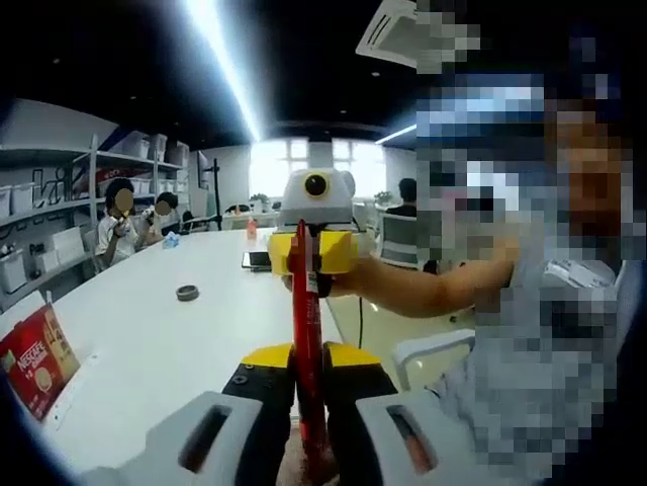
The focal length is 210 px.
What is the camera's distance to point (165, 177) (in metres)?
3.079

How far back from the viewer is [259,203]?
3378 mm

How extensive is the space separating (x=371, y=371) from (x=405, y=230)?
1.871 m

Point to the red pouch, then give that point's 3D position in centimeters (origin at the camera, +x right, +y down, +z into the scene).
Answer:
(300, 325), at (-0.8, 4.0, 10.2)

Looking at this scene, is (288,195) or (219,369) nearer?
(288,195)

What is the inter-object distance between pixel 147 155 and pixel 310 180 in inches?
142.00

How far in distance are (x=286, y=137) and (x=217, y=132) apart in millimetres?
1595

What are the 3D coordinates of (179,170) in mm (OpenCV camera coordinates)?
(-2844, -1556, 3592)

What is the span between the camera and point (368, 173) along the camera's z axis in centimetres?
476.1

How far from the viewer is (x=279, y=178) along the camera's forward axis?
4.623 m

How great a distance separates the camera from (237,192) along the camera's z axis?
454.4cm

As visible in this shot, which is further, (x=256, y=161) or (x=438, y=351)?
(x=256, y=161)

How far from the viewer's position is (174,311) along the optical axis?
503 millimetres

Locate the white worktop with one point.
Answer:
(151,344)

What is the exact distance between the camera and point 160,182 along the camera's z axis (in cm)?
280.6

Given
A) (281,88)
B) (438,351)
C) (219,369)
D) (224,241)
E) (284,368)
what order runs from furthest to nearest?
(281,88) > (224,241) > (438,351) > (219,369) > (284,368)

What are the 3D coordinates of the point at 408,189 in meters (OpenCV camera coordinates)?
(0.842, -0.505, 1.769)

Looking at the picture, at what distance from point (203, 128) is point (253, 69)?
86.42 inches

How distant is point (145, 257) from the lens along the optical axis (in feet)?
3.299
